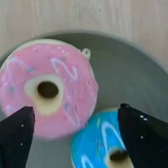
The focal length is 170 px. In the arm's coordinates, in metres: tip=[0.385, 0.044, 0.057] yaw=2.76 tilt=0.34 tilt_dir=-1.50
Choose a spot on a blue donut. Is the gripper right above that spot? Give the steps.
Blue donut: at (103, 146)
Where the gripper would land: (77, 105)
Gap right in the image: about 0.020 m
Gap up in the image: about -0.034 m
Image right, in the arm's axes = (cos(yaw), sin(yaw)) = (cos(2.76), sin(2.76)) = (-0.928, 0.372)
Image up, in the arm's axes = (-sin(yaw), cos(yaw)) = (-0.372, -0.928)
Move = gap right * image right + gap up * image up = 0.020 * (-0.928, 0.372) + (-0.034) * (-0.372, -0.928) = (-0.006, 0.039) m
Target = tip + move = (0.385, 0.044) + (-0.006, 0.039) = (0.379, 0.083) m
Distance to move = sqrt((-0.006)^2 + 0.039^2) = 0.039 m
Lined up (within 0.02 m)? 0.039 >= 0.02, so no
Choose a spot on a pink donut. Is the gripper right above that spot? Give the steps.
Pink donut: at (46, 89)
Where the gripper would land: (77, 105)
Gap right in the image: about -0.024 m
Gap up in the image: about 0.011 m
Image right, in the arm's axes = (cos(yaw), sin(yaw)) = (cos(2.76), sin(2.76)) = (-0.928, 0.372)
Image up, in the arm's axes = (-sin(yaw), cos(yaw)) = (-0.372, -0.928)
Move = gap right * image right + gap up * image up = -0.024 * (-0.928, 0.372) + 0.011 * (-0.372, -0.928) = (0.018, -0.019) m
Target = tip + move = (0.385, 0.044) + (0.018, -0.019) = (0.403, 0.025) m
Distance to move = sqrt(0.018^2 + (-0.019)^2) = 0.026 m
Lined up (within 0.02 m)? 0.026 >= 0.02, so no
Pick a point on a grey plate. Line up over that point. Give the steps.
Grey plate: at (153, 85)
Where the gripper would land: (77, 105)
Gap right in the image: about 0.065 m
Gap up in the image: about 0.013 m
Image right, in the arm's axes = (cos(yaw), sin(yaw)) = (cos(2.76), sin(2.76)) = (-0.928, 0.372)
Image up, in the arm's axes = (-sin(yaw), cos(yaw)) = (-0.372, -0.928)
Move = gap right * image right + gap up * image up = 0.065 * (-0.928, 0.372) + 0.013 * (-0.372, -0.928) = (-0.065, 0.012) m
Target = tip + move = (0.385, 0.044) + (-0.065, 0.012) = (0.320, 0.056) m
Distance to move = sqrt((-0.065)^2 + 0.012^2) = 0.066 m
Already lined up (within 0.02 m)? 0.066 >= 0.02, so no
